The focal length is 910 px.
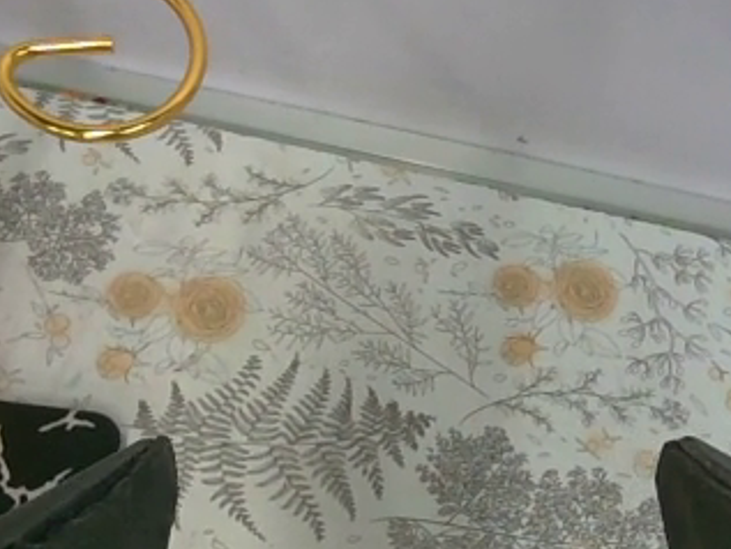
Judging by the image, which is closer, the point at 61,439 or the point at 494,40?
the point at 61,439

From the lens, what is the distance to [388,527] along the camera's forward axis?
18.10 inches

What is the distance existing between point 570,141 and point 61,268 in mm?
305

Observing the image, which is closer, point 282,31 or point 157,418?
point 157,418

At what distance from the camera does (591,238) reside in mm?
540

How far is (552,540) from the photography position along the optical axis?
462 millimetres

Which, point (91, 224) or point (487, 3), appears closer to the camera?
point (487, 3)

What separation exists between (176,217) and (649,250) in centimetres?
27.9

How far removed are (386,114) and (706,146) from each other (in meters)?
0.192

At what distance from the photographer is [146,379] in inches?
19.05

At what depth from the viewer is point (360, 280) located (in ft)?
1.697

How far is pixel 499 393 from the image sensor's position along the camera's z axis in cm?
49.5

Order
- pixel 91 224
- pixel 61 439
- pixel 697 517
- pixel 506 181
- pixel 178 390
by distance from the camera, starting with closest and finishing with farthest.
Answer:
pixel 697 517 → pixel 61 439 → pixel 178 390 → pixel 91 224 → pixel 506 181

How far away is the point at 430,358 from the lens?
0.500 meters

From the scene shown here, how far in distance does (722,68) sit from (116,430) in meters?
0.362

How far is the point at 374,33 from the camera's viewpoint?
1.634ft

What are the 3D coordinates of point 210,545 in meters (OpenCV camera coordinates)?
(-0.077, 0.136, 0.450)

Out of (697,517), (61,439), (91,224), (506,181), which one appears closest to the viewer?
(697,517)

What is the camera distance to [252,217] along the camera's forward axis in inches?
20.81

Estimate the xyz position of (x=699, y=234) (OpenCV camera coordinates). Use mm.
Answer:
(207, -25, 549)

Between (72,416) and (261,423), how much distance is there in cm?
9.4

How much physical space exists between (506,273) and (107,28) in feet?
0.884

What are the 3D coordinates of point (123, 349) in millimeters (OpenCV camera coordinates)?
(-129, 41, 490)
